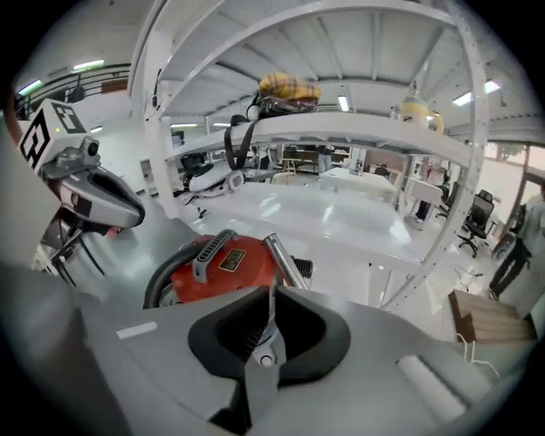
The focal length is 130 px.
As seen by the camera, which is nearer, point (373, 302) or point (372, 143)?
point (372, 143)

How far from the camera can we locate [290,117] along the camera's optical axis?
1.014ft

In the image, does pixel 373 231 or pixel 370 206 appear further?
pixel 370 206

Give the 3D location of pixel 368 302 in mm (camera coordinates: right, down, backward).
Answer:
(605, 521, -621)

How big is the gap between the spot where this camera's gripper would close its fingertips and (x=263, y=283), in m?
0.147

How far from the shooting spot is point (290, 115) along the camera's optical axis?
1.007 ft

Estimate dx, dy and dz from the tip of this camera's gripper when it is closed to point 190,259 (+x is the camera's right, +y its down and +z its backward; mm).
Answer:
(-190, 38, -161)

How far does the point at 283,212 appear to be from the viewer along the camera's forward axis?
24.85 inches

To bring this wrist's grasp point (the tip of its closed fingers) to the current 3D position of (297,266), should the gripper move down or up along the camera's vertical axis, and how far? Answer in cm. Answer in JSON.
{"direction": "down", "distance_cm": 5.9}

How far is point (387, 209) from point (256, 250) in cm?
79.2

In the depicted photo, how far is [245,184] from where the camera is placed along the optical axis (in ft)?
3.943

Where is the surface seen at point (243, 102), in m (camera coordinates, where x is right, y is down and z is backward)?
(-0.287, -1.130, -0.949)

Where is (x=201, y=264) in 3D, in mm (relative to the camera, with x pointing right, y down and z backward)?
(-131, 80, -210)

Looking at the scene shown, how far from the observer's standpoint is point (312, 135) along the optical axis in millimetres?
341

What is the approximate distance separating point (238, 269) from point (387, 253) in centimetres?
45.5

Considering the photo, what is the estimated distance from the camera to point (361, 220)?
516 millimetres

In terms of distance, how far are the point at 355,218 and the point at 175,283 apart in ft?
2.307

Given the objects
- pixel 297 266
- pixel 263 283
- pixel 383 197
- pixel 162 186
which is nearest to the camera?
pixel 263 283

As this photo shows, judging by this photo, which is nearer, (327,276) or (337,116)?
(337,116)

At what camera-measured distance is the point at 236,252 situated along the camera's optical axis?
28.4 cm

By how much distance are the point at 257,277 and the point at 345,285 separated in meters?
0.818

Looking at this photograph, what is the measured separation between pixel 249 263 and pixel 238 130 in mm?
472

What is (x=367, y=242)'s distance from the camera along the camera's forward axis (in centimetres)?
39.2

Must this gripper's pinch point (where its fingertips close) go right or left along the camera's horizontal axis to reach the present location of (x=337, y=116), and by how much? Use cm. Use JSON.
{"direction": "right", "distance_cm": 16.9}

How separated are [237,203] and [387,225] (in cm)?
81.5

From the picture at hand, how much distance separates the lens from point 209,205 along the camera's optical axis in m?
0.796

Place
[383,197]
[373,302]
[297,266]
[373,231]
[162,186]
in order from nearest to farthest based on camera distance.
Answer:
[297,266]
[373,231]
[373,302]
[383,197]
[162,186]
